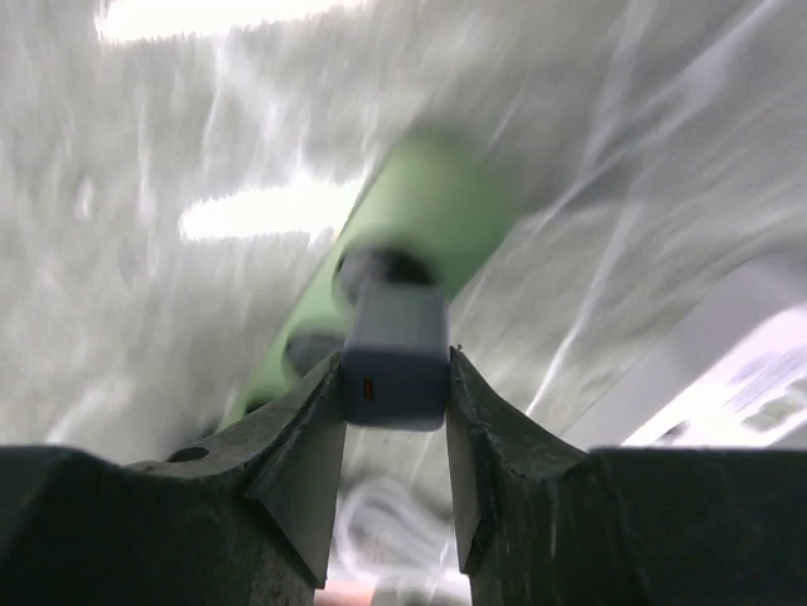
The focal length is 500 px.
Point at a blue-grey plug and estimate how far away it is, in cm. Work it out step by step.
Position in the image: (396, 347)
Edge pixels: (343, 353), (448, 359)
Size in the image = √((448 − 343)² + (359 − 353)²) = 105 px
Real size ≈ 2.7 cm
Distance from the camera = focal length × real size ÷ size in the image = 500 × 2.7 ÷ 105 = 12.9 cm
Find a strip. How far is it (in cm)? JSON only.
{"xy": [429, 203], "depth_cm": 18.9}
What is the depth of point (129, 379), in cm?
25.8
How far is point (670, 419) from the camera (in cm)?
19.7
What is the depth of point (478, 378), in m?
0.117
